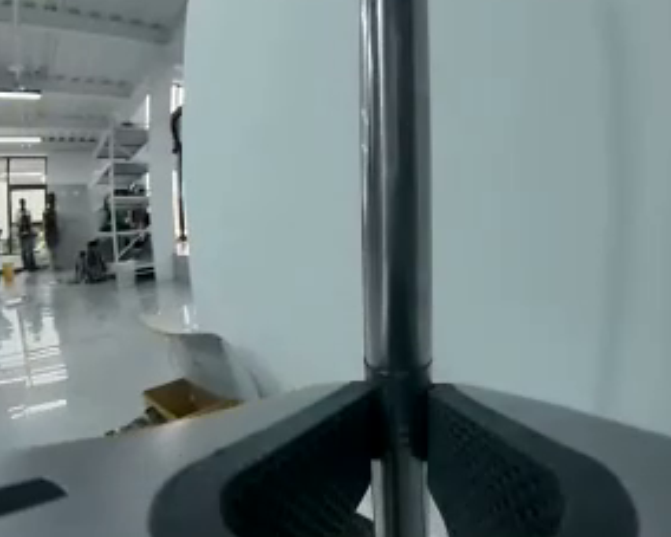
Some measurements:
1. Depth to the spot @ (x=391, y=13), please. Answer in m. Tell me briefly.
Roughly 0.087 m from the viewpoint.
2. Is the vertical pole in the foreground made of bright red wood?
No, the vertical pole is shiny and silver-grey with a metallic appearance.
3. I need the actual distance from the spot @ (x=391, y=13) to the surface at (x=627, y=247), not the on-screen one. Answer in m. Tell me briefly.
approx 0.269 m
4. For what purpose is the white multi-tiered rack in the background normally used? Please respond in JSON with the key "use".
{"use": "storing items"}
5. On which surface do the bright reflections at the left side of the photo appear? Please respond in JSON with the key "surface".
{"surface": "the floor"}
